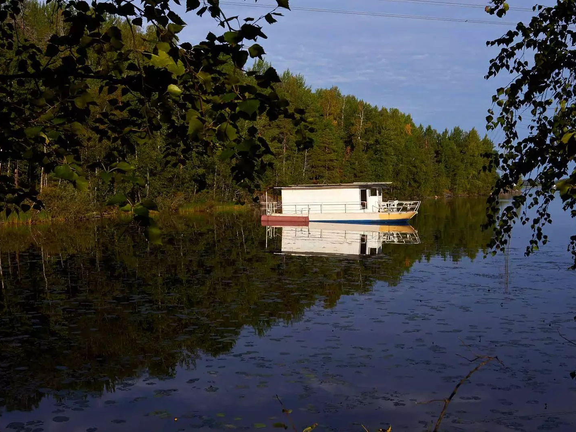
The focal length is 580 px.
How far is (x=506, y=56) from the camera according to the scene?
636 centimetres

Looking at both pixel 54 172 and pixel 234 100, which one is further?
pixel 234 100

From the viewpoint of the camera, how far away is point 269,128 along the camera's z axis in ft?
239

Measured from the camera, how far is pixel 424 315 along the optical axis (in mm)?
13270

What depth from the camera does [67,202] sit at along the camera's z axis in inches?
1597

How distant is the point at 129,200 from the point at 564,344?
1008cm

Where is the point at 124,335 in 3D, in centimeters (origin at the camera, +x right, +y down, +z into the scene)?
(-322, 236, 1147)

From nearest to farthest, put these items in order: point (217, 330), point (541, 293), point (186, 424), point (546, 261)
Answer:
point (186, 424) → point (217, 330) → point (541, 293) → point (546, 261)

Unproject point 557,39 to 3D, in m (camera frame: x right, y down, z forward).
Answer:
(2.74, -1.79, 5.93)

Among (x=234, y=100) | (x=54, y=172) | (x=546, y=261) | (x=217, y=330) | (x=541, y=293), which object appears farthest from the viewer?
(x=546, y=261)

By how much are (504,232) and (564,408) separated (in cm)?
315

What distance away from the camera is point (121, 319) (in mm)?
12729

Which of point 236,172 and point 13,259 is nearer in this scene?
point 236,172

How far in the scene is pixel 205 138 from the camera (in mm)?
3386

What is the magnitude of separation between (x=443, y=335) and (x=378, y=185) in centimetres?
3327

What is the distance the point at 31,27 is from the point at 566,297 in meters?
45.5

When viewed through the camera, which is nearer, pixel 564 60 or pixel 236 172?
pixel 236 172

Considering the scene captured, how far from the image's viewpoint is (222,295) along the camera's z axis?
1553cm

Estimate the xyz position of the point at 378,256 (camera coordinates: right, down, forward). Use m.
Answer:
(3.69, 1.65, 23.72)

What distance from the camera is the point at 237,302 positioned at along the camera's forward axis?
14.6 metres

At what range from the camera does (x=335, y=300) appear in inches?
593

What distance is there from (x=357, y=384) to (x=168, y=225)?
103 feet

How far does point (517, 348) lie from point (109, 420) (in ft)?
23.5
